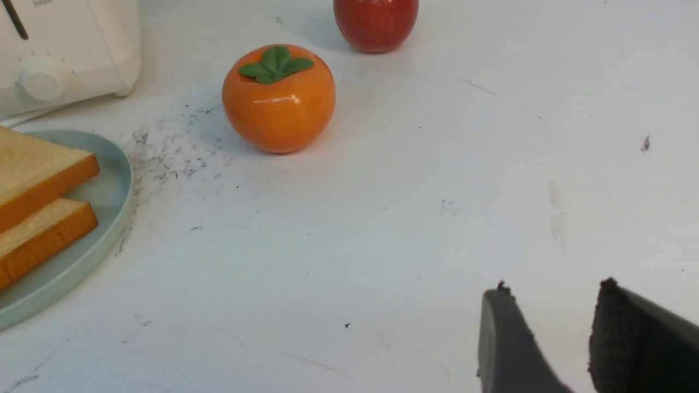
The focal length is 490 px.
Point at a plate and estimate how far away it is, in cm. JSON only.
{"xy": [40, 288], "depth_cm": 27.1}
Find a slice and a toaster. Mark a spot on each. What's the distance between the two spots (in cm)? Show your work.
Slice: pixel (64, 221), depth ≈ 30.3 cm
Toaster: pixel (71, 39), depth ≈ 40.2 cm
Gap in the image plane ≈ 15.3 cm
Depth gap = 40.2 − 30.3 = 9.9 cm
Distance = √(gap in the image plane² + depth gap²) = √(15.3² + 9.9²) = 18.2 cm
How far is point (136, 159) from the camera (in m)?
0.39
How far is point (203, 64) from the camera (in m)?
0.51
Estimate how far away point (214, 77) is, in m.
0.48
